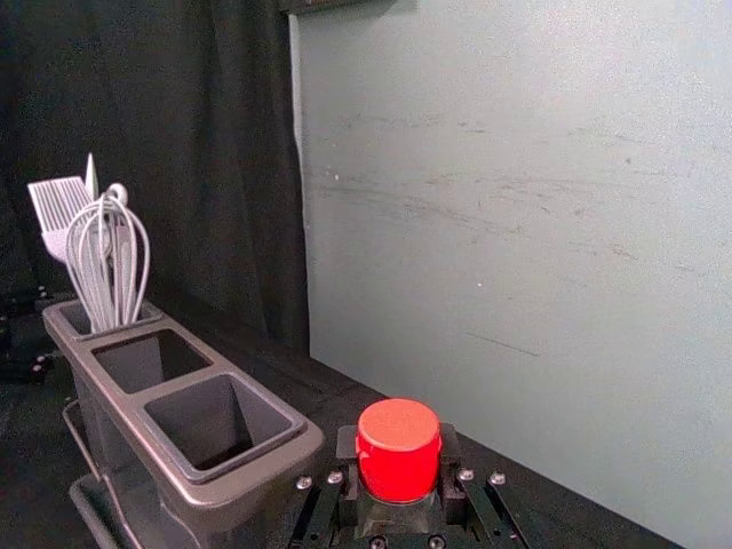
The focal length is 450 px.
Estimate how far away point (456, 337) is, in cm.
77.8
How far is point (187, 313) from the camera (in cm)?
71.7
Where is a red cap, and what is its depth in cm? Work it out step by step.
Location: (399, 418)
Edges: (399, 398), (399, 503)
Size in the image = 503 - 398 = 105 px
Actual size ~ 3.1 cm
Depth = focal length * actual size / size in the image = 450 * 3.1 / 105 = 13.3 cm
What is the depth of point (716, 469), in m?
0.562
